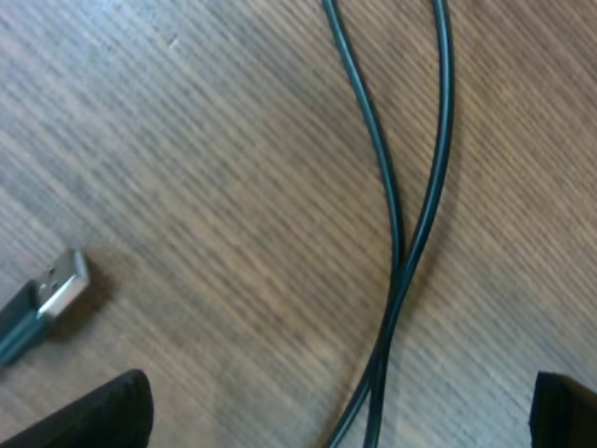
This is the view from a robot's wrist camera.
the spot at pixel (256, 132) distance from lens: 12.2 centimeters.
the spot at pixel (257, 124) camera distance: 12.2 centimeters.
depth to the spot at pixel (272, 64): 12.0 centimeters.
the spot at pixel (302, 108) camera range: 12.1 centimeters.
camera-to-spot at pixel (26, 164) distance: 12.4 centimeters.
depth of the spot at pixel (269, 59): 12.0 centimeters.
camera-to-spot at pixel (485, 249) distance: 12.3 centimeters.
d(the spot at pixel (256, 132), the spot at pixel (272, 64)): 1.8 centimeters.
